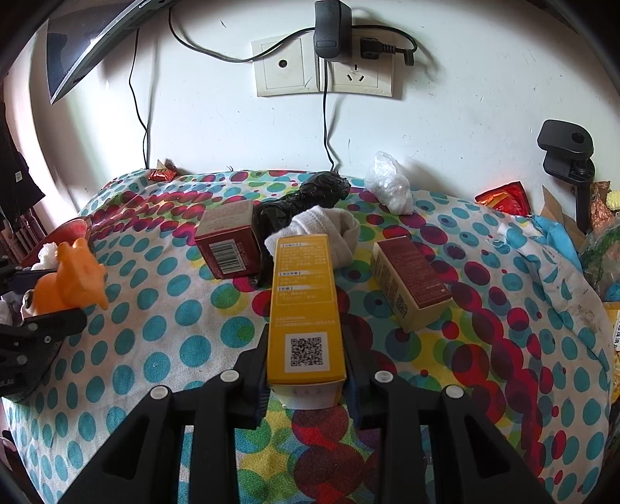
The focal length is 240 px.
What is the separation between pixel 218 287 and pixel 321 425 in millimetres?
128

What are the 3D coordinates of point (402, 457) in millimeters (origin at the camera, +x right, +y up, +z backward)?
(24, -47, -41)

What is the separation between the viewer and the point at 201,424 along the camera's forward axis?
5.2 cm

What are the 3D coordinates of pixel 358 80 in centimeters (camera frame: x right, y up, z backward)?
(6.0, 21.1, -20.1)

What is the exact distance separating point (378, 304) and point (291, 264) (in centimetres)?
7.6

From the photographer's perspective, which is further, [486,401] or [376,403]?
[486,401]

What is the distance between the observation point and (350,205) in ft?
0.83

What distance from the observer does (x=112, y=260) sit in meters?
0.21

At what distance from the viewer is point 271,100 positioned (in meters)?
0.25

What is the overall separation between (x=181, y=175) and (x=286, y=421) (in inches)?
17.30

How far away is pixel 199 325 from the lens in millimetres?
157

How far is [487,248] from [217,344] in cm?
26.0

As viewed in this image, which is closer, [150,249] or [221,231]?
[221,231]

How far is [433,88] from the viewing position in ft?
0.60

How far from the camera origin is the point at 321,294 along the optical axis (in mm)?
107

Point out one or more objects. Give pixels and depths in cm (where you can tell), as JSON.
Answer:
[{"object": "black plastic bag", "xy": [310, 194], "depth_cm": 19.9}, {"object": "clear bag", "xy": [391, 186]}, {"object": "white sock", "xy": [329, 228]}, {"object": "toy", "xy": [70, 278]}, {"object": "red box", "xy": [228, 244], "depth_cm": 16.2}, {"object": "long yellow box", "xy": [303, 306], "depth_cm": 10.3}]

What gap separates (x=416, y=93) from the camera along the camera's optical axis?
0.20 m

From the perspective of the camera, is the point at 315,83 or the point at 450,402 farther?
the point at 315,83
